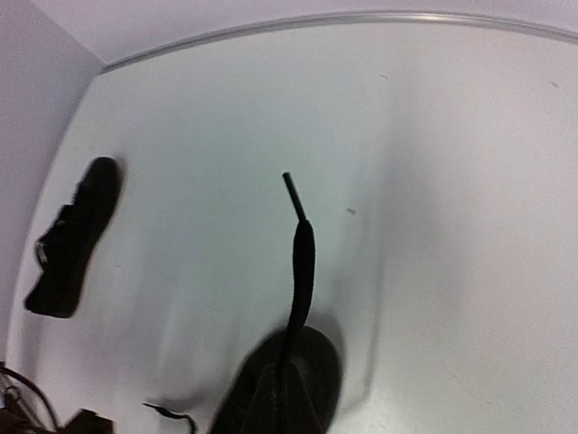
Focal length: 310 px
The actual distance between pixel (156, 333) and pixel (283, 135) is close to 10.8 inches.
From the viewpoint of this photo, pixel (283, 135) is 13.7 inches away.
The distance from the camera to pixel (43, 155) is 20.5 inches.
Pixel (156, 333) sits 12.9 inches from the camera.
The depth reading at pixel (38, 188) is 20.4 inches.
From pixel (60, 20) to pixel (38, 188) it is 14.7 inches.
